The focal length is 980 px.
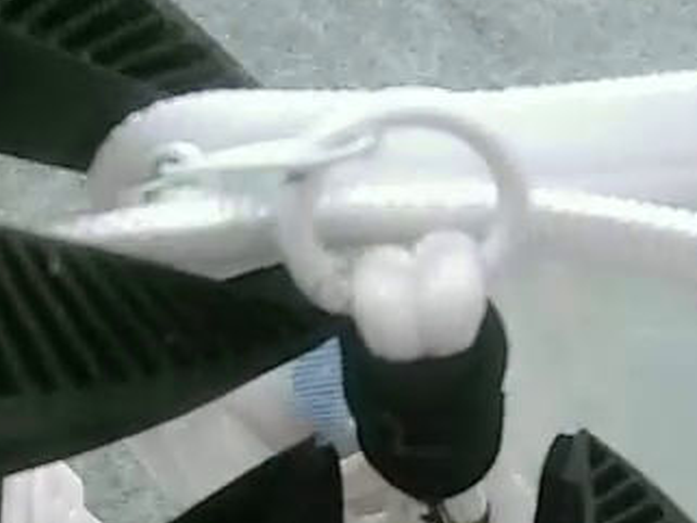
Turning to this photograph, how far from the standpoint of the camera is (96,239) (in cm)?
10.9

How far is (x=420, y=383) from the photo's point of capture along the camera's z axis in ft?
0.35

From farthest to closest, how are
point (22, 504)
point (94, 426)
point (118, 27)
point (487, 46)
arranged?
point (487, 46) → point (22, 504) → point (118, 27) → point (94, 426)

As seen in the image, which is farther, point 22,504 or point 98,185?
point 22,504

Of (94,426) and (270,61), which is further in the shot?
(270,61)

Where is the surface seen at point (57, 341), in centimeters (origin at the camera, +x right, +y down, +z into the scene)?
(-2.8, 0.8, 9.6)

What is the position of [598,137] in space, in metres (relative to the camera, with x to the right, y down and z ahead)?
(0.027, -0.013, 0.107)

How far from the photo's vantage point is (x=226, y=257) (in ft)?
0.36

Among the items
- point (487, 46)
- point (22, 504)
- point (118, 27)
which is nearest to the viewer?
point (118, 27)

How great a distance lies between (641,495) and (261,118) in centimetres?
6.4

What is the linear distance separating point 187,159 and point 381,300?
0.090 ft

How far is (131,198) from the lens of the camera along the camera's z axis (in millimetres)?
116

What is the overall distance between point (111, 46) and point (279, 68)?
0.27 metres

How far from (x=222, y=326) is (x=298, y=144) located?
2.3 centimetres

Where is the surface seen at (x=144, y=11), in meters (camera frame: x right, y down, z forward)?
(-0.024, -0.029, 0.121)

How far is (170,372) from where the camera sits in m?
0.10

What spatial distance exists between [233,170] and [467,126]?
2.5 cm

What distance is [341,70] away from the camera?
0.38m

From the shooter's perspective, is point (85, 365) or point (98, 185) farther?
point (98, 185)

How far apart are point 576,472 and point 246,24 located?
0.31 metres

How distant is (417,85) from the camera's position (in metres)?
0.38

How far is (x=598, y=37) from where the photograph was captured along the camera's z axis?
14.99 inches

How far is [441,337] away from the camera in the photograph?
0.10m
